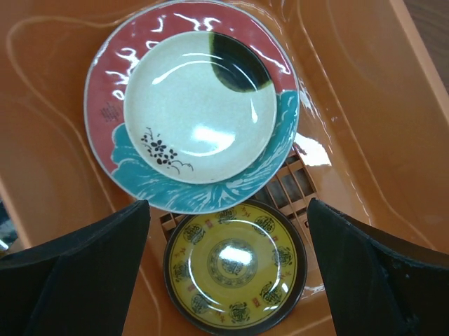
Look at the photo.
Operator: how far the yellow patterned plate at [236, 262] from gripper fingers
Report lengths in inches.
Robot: 6.8 in
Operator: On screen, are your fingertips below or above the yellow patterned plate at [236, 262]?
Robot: above
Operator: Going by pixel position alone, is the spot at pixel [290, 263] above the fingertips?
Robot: no
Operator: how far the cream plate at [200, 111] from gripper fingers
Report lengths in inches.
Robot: 6.3 in
